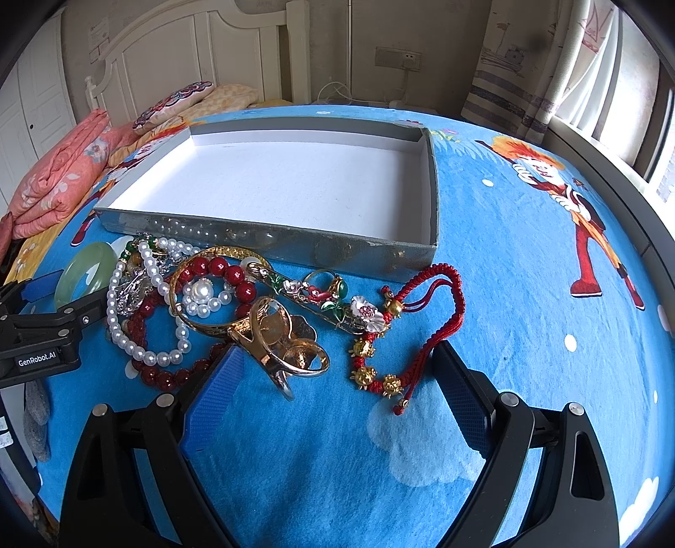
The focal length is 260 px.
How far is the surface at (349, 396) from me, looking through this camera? ~10.7 cm.
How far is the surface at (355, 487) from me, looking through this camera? ~8.2 cm.
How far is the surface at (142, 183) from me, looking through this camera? ~21.2 cm.
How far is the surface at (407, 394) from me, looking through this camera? ~10.5 cm.
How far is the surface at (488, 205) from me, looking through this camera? ~19.2 cm.
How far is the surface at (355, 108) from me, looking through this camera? ~33.9 cm.
